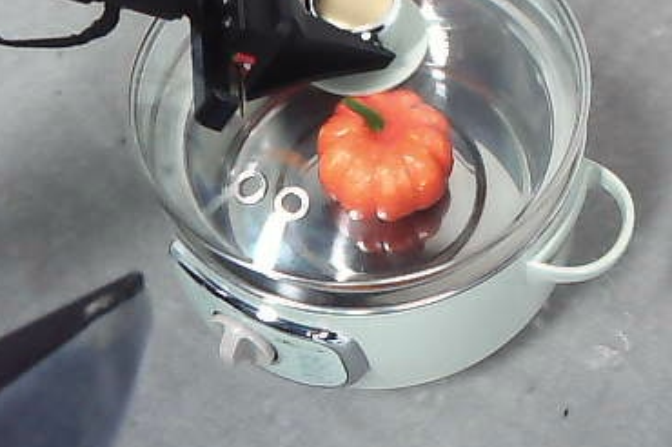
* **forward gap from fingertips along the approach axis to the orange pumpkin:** 30.9 centimeters
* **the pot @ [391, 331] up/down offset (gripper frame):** 15.8 centimeters down
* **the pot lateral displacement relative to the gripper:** 2.3 centimeters left
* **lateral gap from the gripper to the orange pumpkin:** 3.0 centimeters left
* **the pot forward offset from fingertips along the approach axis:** 21.9 centimeters
